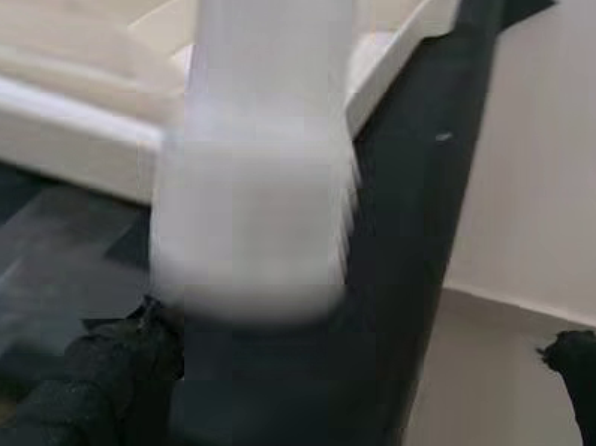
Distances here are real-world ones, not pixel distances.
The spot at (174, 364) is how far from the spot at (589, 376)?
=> Approximately 2.6 in.
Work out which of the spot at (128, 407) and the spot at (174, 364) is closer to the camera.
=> The spot at (128, 407).
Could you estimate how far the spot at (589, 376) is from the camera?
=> Approximately 3.6 in.
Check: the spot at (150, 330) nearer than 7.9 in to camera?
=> Yep.
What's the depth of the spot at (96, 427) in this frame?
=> Approximately 2.7 in.
